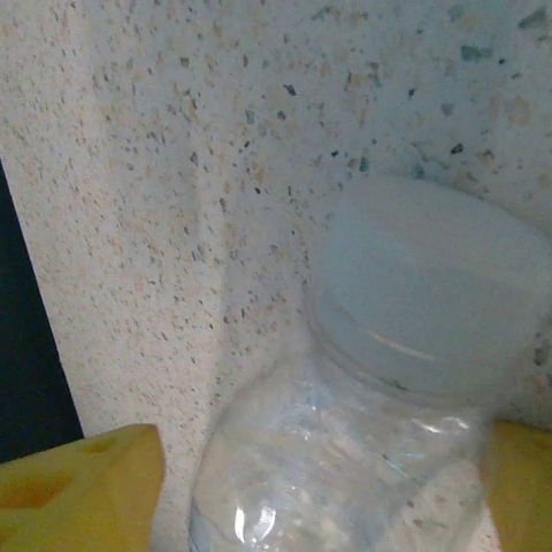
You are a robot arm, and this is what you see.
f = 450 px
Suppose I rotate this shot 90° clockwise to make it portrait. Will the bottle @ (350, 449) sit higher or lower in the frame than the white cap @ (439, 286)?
Higher

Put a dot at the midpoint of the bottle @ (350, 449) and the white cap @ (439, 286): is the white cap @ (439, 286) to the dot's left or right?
Right

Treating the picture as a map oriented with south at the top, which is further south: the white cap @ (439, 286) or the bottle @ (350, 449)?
The white cap

